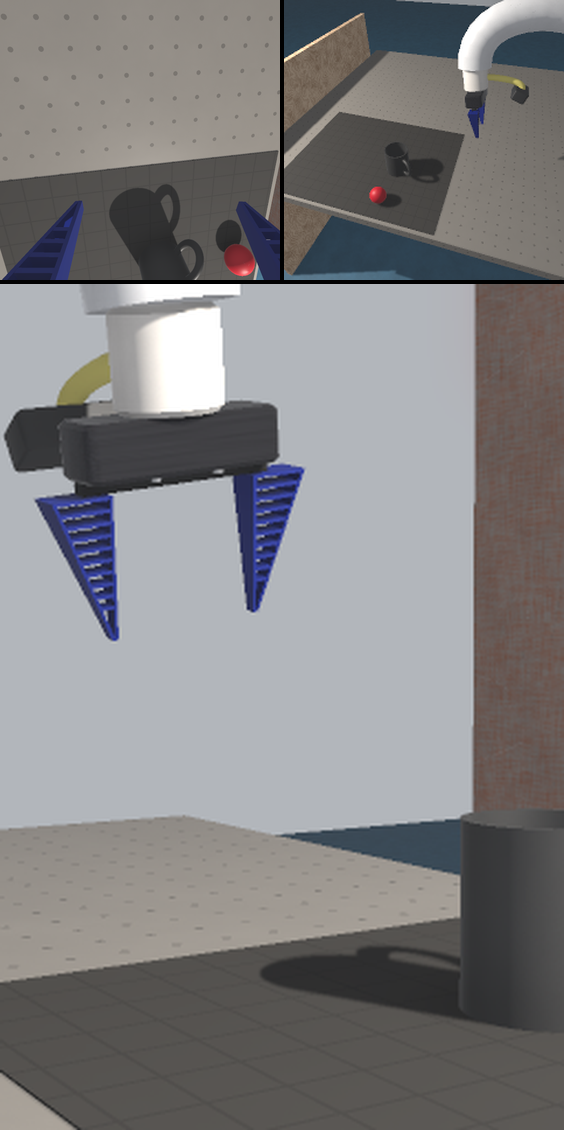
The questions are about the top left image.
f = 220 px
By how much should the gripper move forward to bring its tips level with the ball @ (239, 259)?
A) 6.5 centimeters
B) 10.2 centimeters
B) 10.2 centimeters
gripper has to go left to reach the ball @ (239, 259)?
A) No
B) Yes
A) No
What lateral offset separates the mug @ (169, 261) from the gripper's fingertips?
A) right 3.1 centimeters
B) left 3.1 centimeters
A) right 3.1 centimeters
